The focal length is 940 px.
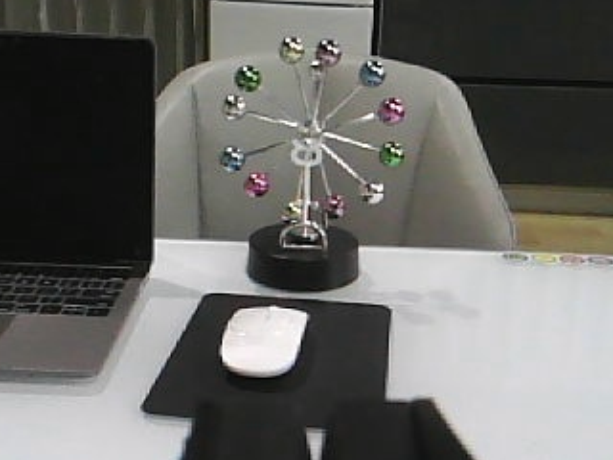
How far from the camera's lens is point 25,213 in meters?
0.861

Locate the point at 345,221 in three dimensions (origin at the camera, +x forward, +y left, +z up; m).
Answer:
(1.081, -0.045, 0.010)

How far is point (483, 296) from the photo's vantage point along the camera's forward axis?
0.850 m

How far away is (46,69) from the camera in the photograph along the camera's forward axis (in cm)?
83.8

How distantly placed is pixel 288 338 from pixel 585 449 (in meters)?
0.219

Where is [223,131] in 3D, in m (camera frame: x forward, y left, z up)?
(1.105, 0.098, 0.116)

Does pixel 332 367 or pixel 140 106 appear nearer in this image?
pixel 332 367

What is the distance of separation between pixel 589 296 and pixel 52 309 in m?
0.471

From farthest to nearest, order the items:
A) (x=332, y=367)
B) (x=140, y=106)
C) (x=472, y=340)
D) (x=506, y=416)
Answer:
(x=140, y=106) → (x=472, y=340) → (x=332, y=367) → (x=506, y=416)

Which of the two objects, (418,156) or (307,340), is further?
(418,156)

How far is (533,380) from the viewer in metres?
0.701

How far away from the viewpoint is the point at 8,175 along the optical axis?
0.855 meters

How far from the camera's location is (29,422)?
0.621 meters

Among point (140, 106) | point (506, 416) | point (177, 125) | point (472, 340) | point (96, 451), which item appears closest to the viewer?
point (96, 451)

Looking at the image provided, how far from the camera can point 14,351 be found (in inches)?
27.32

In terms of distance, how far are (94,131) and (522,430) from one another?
0.453m

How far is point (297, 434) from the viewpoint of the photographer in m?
0.108

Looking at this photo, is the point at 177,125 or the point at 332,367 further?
the point at 177,125

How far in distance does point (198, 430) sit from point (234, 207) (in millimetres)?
1015

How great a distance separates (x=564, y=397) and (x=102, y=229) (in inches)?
16.95

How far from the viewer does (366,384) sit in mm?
682

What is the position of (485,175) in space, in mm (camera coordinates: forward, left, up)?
(1036, -197, 60)

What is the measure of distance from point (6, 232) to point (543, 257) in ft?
1.699
